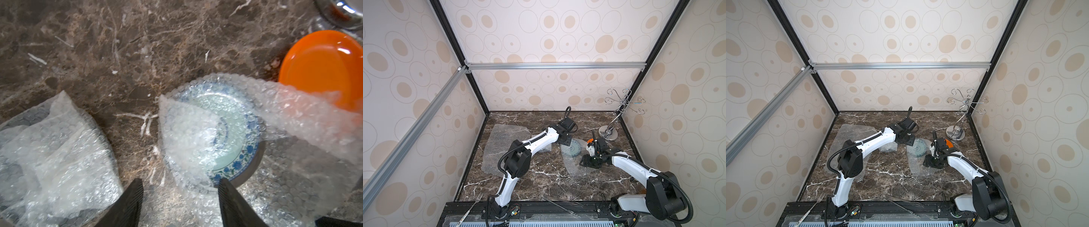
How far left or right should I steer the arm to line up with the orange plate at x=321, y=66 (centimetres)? right 22.4
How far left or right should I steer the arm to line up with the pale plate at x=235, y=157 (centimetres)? right 8.4
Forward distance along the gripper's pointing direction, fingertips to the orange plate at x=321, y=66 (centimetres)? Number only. 14.7
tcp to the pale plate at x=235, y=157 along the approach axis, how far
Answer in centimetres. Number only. 8.0
